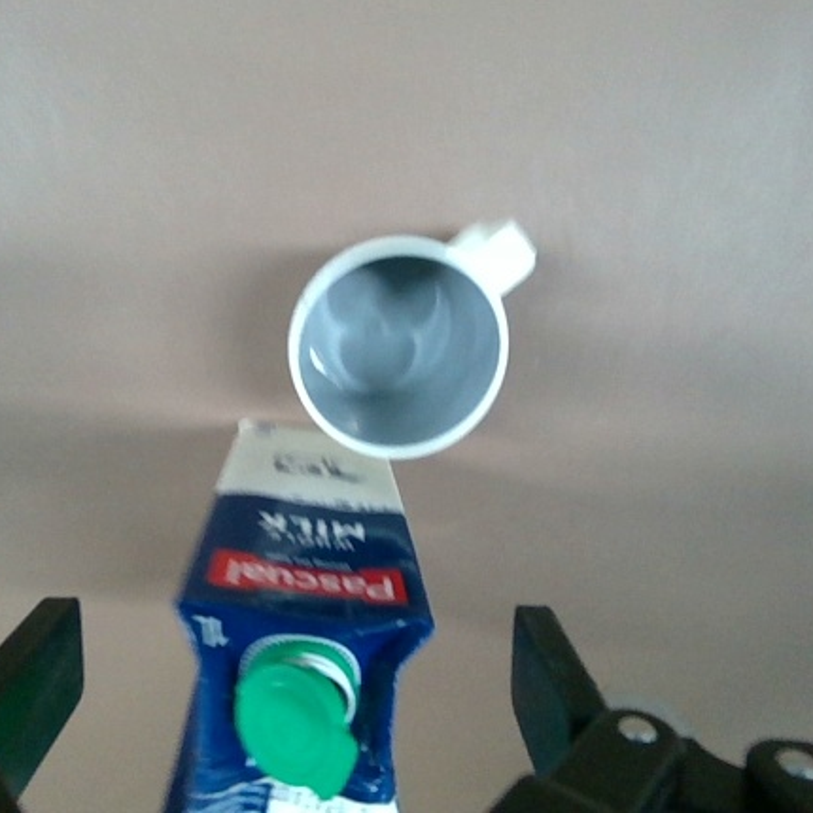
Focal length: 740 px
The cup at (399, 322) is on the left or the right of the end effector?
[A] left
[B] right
B
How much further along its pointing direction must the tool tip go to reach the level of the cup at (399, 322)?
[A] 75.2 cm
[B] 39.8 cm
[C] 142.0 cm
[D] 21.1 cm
D
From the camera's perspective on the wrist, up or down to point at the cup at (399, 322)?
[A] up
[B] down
A
